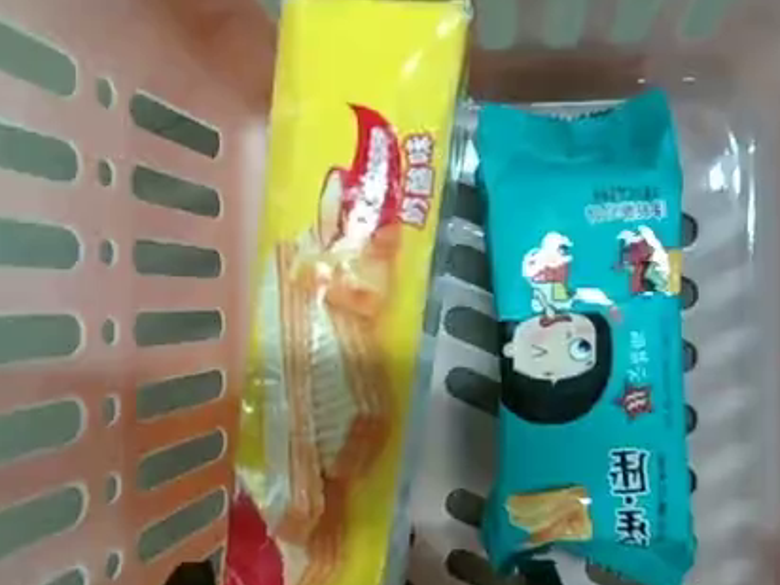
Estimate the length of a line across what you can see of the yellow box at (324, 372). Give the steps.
Actual size ≈ 3.0 cm
Opposite edges: (249, 361), (418, 386)
Size in the image = sqrt((418 - 249)^2 + (386 - 361)^2) = 171 px
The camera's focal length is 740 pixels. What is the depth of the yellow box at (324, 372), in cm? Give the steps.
Depth = focal length * actual size / size in the image = 740 * 3.0 / 171 = 13.0 cm
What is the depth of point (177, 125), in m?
0.18
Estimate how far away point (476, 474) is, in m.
0.22
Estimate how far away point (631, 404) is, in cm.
17.8
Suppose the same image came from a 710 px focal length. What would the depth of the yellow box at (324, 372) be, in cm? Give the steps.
Depth = focal length * actual size / size in the image = 710 * 3.0 / 171 = 12.5 cm
